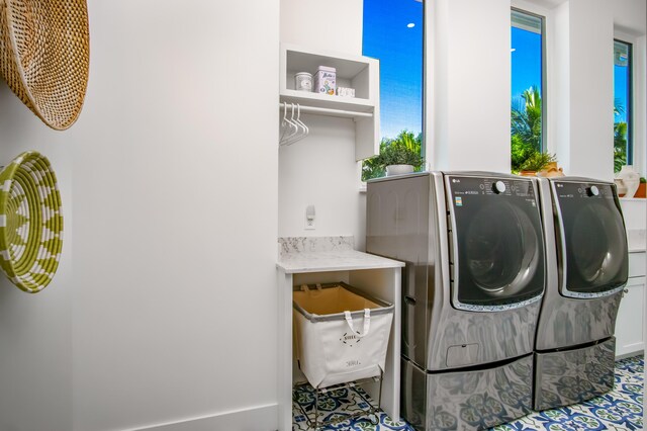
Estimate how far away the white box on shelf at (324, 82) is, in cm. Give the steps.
Opposite edges: (325, 65), (325, 94)
Physical size ≈ 15.5 cm
Apparent size = 94 − 65 = 29 px
Focal length ≈ 350 px
Depth = focal length × physical size / apparent size = 350 × 15.5 / 29 = 187.1 cm
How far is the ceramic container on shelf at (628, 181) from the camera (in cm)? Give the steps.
Opposite edges: (627, 165), (627, 198)
Physical size ≈ 29.2 cm
Apparent size = 198 − 165 = 33 px
Depth = focal length × physical size / apparent size = 350 × 29.2 / 33 = 309.7 cm
